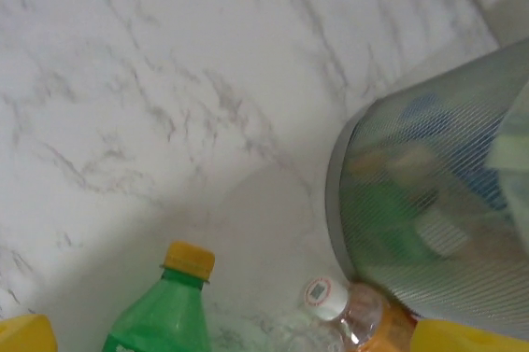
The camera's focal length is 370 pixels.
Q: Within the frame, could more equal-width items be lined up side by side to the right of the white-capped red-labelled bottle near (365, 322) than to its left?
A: no
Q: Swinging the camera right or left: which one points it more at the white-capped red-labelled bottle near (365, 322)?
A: right
